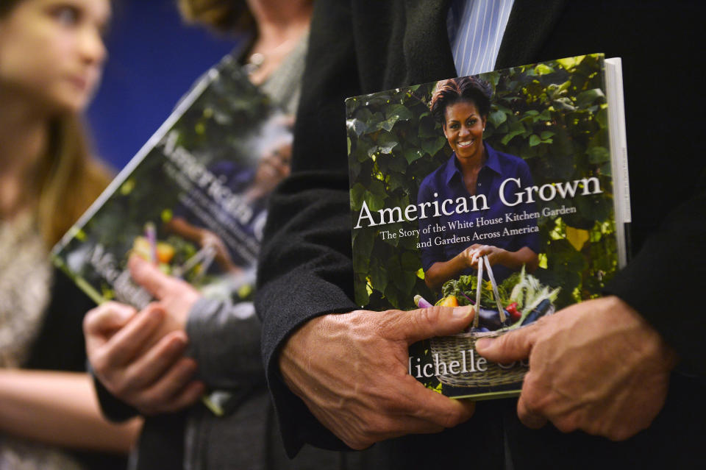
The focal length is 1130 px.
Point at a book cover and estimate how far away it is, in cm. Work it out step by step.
Pixel: (487, 204)
Edge pixels: (410, 371), (575, 57)
Apparent span = √((575 − 410)² + (371 − 57)²) = 355 px
Actual span ≈ 27.7 cm
Depth = focal length × actual span / apparent span = 1130 × 27.7 / 355 = 88.2 cm
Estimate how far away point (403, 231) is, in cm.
91.5
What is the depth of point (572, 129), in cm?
86.5
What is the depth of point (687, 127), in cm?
89.9
